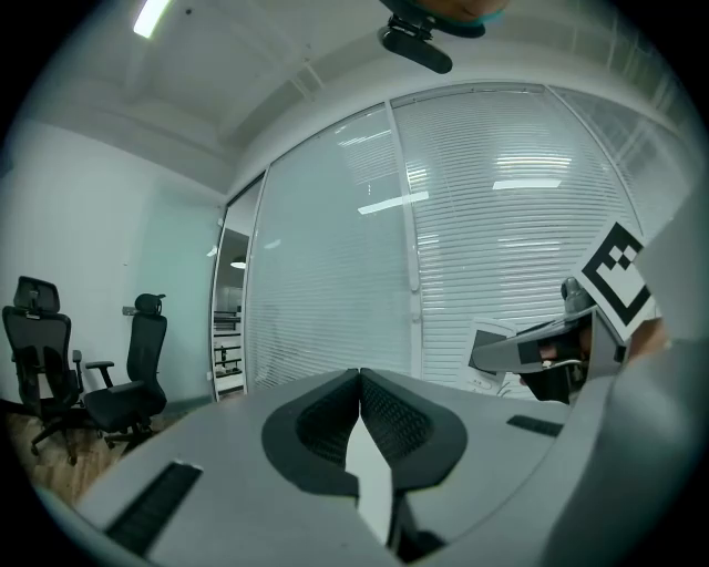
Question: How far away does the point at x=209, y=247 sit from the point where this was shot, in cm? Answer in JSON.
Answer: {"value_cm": 149.8}

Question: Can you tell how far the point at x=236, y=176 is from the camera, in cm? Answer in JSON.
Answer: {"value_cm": 156.9}

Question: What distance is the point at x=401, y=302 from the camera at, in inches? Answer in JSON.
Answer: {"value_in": 23.0}

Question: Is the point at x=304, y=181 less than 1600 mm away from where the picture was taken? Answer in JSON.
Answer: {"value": true}

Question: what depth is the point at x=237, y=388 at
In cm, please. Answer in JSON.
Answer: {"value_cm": 160.0}

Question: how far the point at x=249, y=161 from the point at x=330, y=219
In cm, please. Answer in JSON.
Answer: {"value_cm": 169.6}

